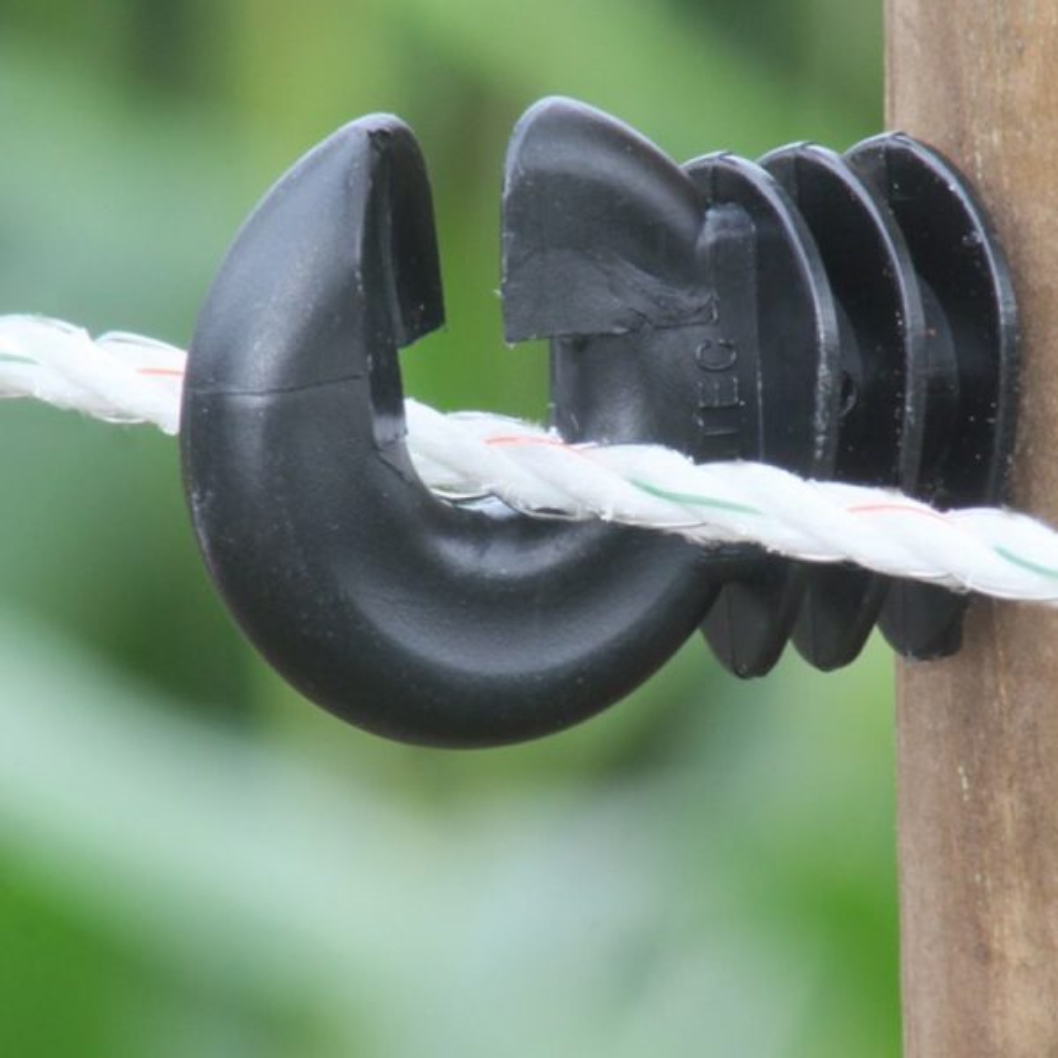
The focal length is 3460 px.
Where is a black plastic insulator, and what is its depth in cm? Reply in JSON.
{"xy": [640, 353], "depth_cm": 24.9}
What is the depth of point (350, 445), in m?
0.24
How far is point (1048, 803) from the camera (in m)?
0.25
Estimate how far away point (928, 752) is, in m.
0.27
